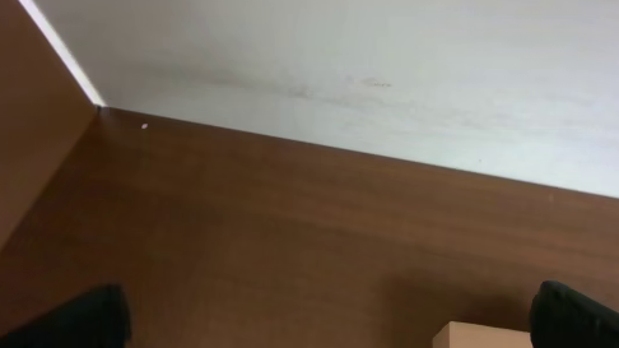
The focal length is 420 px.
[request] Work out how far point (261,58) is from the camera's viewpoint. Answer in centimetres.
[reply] 60.5 centimetres.
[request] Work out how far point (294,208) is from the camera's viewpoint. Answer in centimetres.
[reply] 68.0 centimetres.
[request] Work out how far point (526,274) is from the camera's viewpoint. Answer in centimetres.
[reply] 59.7 centimetres.
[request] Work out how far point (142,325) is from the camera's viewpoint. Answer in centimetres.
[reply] 59.4 centimetres.
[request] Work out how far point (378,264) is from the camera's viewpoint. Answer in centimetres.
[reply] 62.1 centimetres.
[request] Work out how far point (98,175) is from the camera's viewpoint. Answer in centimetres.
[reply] 73.6 centimetres.
